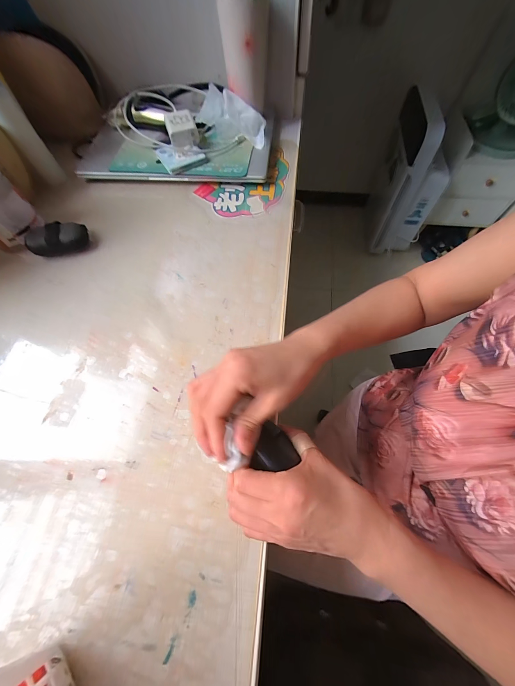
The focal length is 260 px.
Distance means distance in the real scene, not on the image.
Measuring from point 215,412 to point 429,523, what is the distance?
0.318 meters

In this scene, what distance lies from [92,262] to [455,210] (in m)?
1.400

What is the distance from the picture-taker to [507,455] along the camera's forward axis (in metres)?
0.202

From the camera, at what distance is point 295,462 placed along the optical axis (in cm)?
23.7

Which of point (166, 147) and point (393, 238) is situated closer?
point (166, 147)

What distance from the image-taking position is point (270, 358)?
8.62 inches

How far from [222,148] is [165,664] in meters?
0.656

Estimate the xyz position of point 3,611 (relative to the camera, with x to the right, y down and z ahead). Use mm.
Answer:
(-221, 234, 224)

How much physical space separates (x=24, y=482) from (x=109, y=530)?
0.107 meters

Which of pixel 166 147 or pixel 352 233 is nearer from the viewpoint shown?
pixel 166 147

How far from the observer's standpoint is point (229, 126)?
459 millimetres

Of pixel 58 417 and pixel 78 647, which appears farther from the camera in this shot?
pixel 58 417

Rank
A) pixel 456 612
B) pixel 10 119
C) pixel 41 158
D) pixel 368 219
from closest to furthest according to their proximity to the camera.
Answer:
pixel 456 612 < pixel 10 119 < pixel 41 158 < pixel 368 219

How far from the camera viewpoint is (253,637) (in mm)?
215

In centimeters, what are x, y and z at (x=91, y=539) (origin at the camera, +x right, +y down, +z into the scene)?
(-16.0, 18.9, 24.8)

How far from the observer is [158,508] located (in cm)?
25.9

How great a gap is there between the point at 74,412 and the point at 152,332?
128mm

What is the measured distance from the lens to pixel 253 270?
1.275ft

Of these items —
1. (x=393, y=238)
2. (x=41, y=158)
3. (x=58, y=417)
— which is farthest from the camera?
(x=393, y=238)

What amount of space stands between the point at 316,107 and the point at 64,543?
1.334 metres

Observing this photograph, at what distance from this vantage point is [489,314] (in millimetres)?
231

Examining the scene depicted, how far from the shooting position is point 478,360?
226 mm

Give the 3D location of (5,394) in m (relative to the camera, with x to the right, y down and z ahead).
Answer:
(-0.305, 0.062, 0.311)
